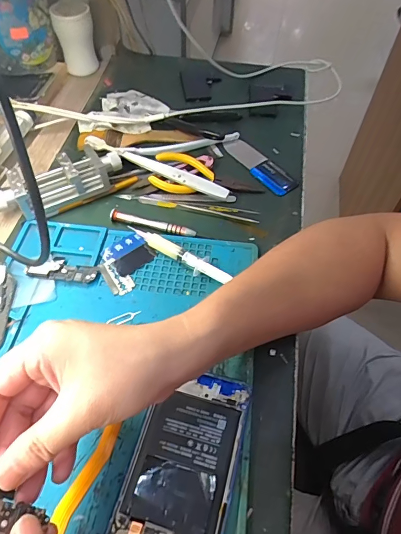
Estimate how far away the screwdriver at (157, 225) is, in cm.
41.6
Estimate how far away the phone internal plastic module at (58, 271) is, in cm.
37.4
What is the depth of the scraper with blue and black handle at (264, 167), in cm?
47.5
